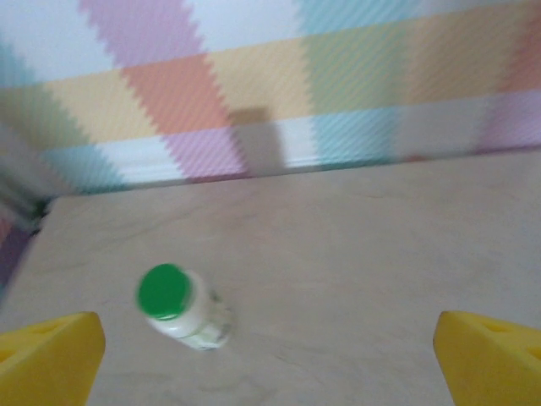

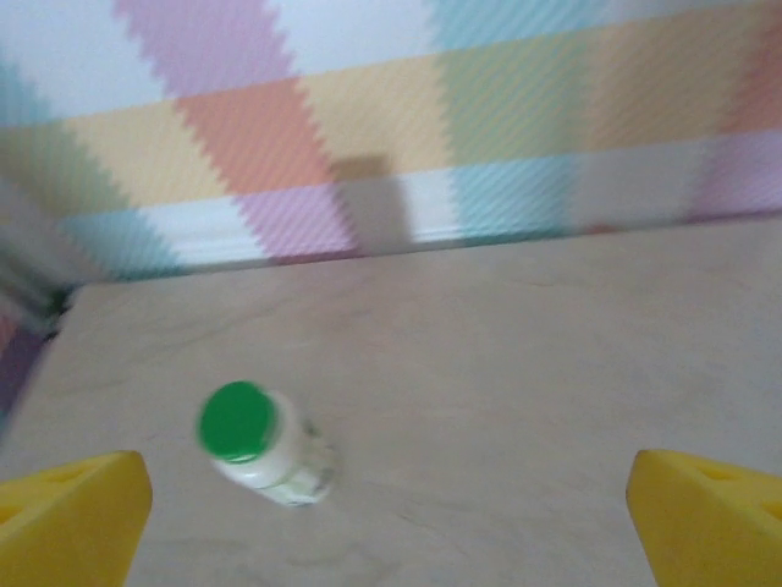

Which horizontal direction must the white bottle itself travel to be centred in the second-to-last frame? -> right
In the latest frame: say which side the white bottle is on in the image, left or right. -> left
